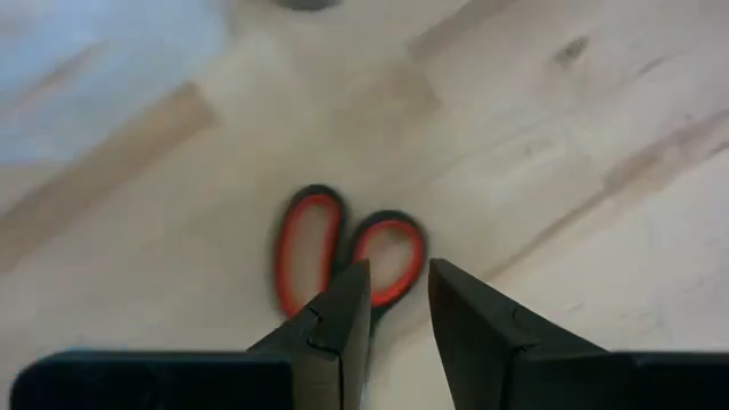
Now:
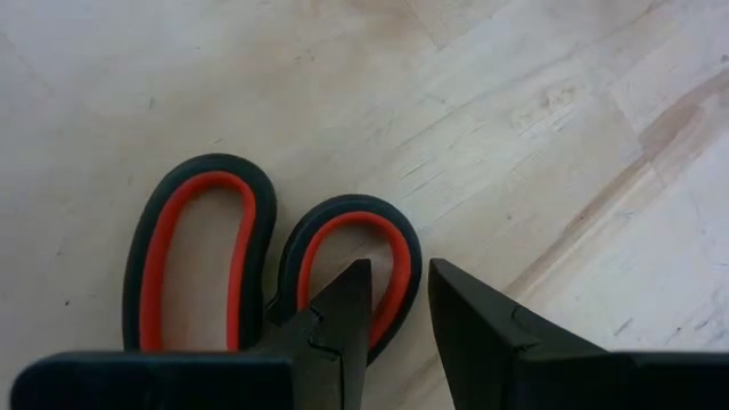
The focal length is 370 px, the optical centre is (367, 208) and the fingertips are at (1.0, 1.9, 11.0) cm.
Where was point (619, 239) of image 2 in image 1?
[578, 248]
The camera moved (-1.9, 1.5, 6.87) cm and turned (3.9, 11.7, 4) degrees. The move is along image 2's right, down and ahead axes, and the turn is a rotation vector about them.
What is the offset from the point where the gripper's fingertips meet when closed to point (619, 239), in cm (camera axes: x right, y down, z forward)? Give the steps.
In image 1: (578, 248)
Lens distortion: small
With the camera's turn undone = (578, 248) rotated by (-3.9, -11.7, -4) degrees = (491, 258)
Parallax in x = 491 - 619 = -128 px
Pixels from centre = 491 - 367 = 124 px
Depth = (focal length × move right - pixels from centre × move ahead) / parallax = (370 × (-1.9) - 124 × 6.87) / (-128) = (-703 - 851.88) / (-128) = -1554.88 / (-128) = 12.1 cm
Right of the camera = (x - centre x) × depth / focal length = (619 - 367) × 12.1 / 370 = 8.2 cm
Down from the camera = (y - centre y) × depth / focal length = (239 - 208) × 12.1 / 370 = 1.0 cm
From the fingertips = (right, down, depth) - fingertips = (8.2, 1.0, 12.1) - (1.0, 1.9, 11.0) = (7.2, -0.9, 1.1) cm
Between the fingers? no
